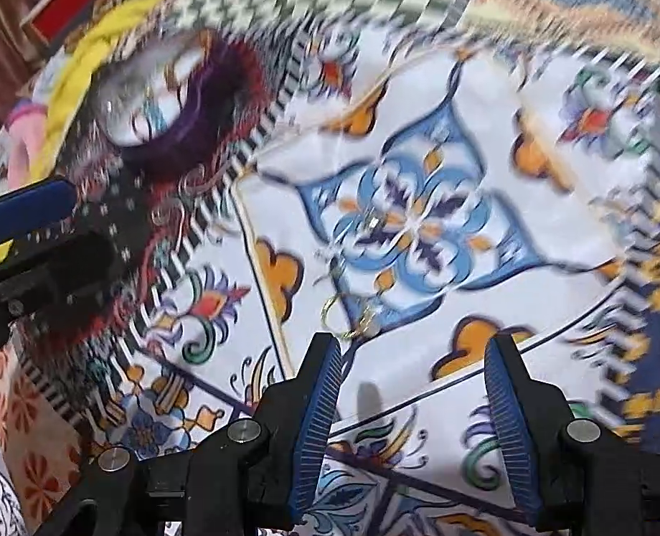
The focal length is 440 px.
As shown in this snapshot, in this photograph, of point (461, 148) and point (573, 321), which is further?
point (461, 148)

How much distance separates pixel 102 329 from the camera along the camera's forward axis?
20.3 centimetres

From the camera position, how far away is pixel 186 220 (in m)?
0.22

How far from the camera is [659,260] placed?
137mm

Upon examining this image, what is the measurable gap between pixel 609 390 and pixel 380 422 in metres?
0.08

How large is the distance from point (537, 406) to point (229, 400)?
129 mm

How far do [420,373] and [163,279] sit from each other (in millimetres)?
130

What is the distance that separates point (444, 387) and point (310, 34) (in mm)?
206

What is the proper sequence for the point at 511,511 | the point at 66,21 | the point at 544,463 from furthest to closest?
the point at 66,21
the point at 511,511
the point at 544,463

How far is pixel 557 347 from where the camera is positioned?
149 millimetres

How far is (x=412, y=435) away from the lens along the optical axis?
153mm

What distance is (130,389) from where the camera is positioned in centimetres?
18.7

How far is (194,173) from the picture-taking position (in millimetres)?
240

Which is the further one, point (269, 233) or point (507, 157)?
point (269, 233)

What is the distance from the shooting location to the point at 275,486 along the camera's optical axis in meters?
0.07

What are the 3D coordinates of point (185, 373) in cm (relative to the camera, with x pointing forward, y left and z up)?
(18.7, 6.5, -4.7)

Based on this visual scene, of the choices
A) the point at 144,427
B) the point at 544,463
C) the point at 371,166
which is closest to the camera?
the point at 544,463

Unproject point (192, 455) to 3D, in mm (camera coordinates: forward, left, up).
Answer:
(78, 28, -36)

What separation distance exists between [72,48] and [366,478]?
3.031ft

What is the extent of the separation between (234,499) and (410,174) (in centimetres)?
16.4

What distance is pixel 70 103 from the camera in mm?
434

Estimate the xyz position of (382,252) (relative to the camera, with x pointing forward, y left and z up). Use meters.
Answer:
(0.189, -0.022, 0.006)

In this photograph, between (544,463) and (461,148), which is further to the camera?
(461,148)
